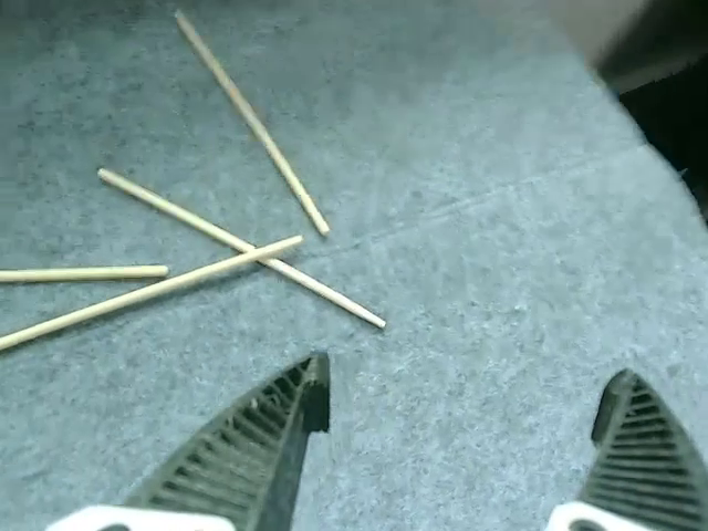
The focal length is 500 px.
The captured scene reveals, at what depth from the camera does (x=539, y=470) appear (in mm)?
305

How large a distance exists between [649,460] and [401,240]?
0.823ft

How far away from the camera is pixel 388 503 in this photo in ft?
0.924

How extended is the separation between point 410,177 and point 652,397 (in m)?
0.263

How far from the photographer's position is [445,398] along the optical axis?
0.306 meters

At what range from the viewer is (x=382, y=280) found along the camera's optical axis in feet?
1.054

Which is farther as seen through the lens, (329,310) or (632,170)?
(632,170)

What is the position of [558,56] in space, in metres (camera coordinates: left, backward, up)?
(-0.161, -0.416, 0.174)

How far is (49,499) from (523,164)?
1.183 feet

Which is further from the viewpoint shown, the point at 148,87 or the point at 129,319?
the point at 148,87

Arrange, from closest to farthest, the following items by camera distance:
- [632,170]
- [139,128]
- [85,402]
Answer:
1. [85,402]
2. [139,128]
3. [632,170]

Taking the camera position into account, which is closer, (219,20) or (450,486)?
(450,486)

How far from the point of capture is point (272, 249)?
308 mm

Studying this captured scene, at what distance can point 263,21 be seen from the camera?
1.196 ft

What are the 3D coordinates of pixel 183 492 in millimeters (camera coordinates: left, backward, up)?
(30, -83, -37)

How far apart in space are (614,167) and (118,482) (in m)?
0.397

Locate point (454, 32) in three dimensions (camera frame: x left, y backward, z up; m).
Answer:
(-0.072, -0.400, 0.187)

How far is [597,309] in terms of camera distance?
1.145ft

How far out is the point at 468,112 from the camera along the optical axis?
14.88 inches

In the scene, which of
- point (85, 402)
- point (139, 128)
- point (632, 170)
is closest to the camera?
point (85, 402)

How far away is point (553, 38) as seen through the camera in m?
0.422

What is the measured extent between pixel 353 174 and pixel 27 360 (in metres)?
0.219

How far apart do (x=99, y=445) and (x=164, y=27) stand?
0.272 meters
